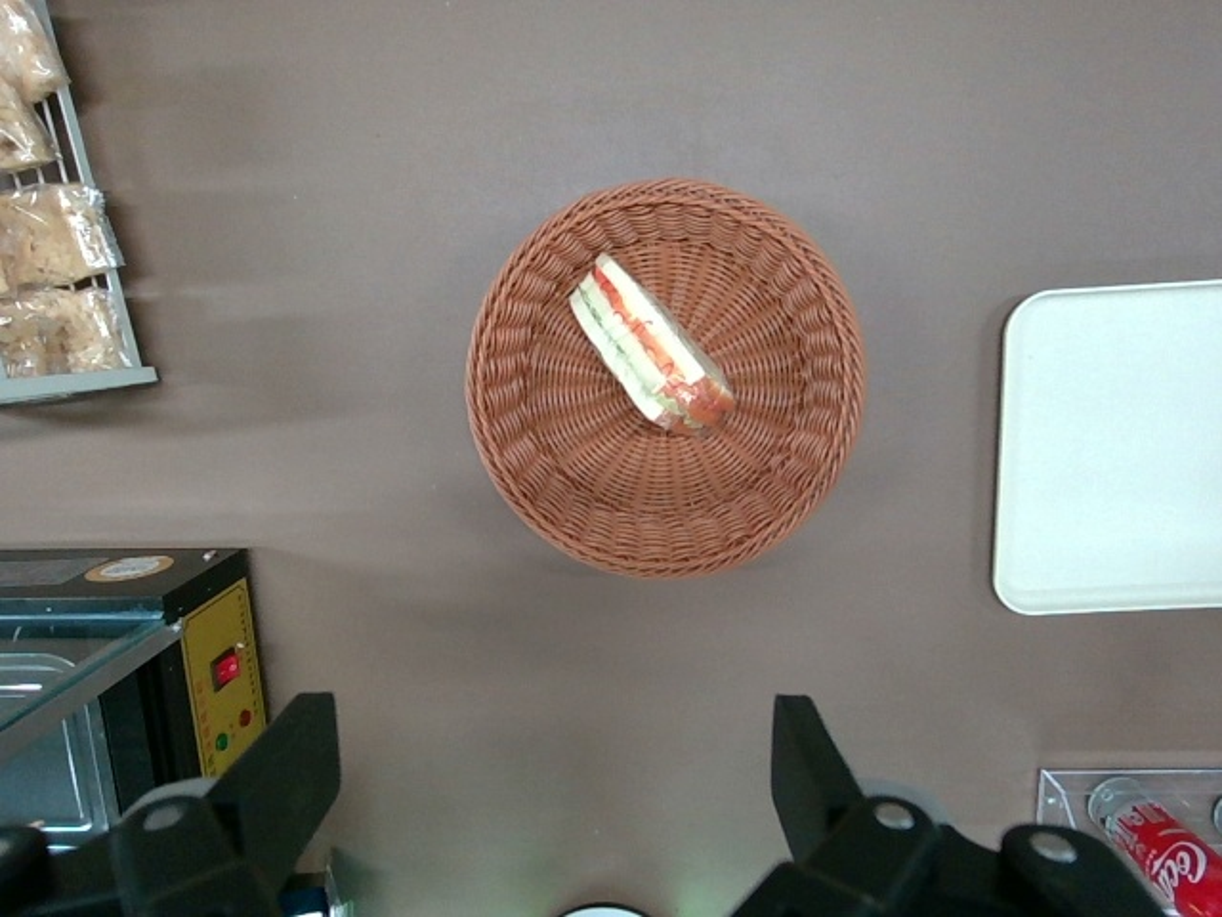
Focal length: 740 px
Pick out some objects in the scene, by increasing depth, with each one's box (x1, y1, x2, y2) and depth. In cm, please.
plastic-wrapped bread: [569, 254, 735, 436], 47.5 cm
black toaster oven: [0, 548, 267, 848], 49.2 cm
plastic-wrapped bread: [0, 183, 120, 288], 55.0 cm
red soda can: [1088, 778, 1222, 917], 56.3 cm
plastic-wrapped bread: [0, 288, 132, 376], 56.5 cm
gray wire rack: [0, 0, 158, 405], 57.1 cm
white tray: [993, 281, 1222, 615], 59.9 cm
brown wicker basket: [468, 180, 865, 577], 60.2 cm

